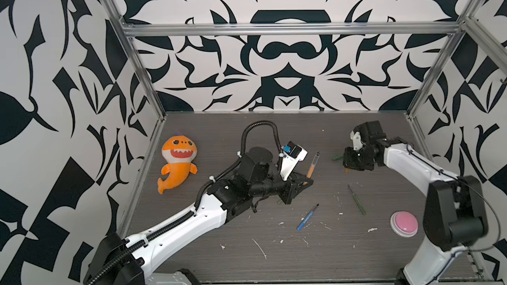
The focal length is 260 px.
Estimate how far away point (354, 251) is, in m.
0.851
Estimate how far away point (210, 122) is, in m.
1.268
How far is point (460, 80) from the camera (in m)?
0.962
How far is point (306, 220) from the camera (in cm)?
90.1
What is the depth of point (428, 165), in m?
0.572
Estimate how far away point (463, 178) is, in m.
0.514
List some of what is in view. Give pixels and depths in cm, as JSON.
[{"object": "blue pen", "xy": [304, 222], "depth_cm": 90.0}, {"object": "orange shark plush toy", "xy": [179, 152], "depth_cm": 98.9}]
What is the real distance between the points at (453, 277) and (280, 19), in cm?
101.1
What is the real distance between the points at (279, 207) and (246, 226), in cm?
13.3
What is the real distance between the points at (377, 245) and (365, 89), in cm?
67.0
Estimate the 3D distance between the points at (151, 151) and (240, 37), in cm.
62.4
